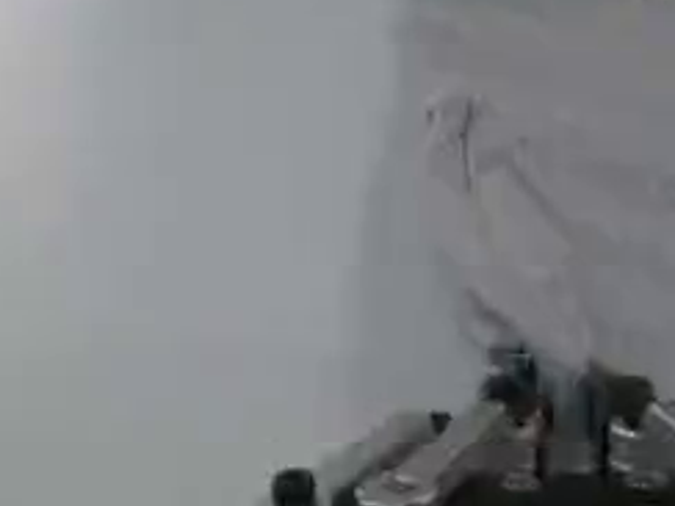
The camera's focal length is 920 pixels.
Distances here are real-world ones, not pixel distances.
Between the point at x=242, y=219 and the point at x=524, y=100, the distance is 5.6 inches.
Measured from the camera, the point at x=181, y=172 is 11.0 inches away.
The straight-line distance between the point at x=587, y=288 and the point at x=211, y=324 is 4.3 inches.
